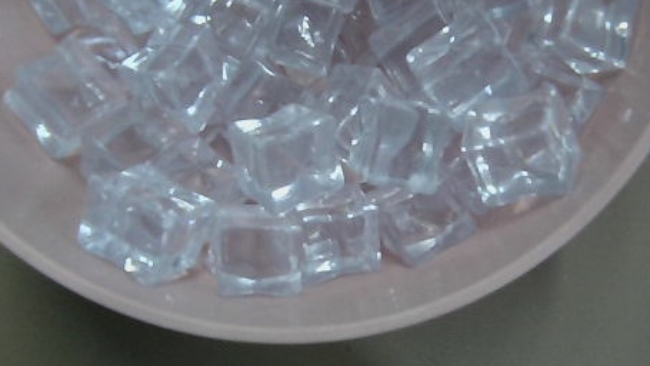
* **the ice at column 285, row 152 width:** 2.7 cm.
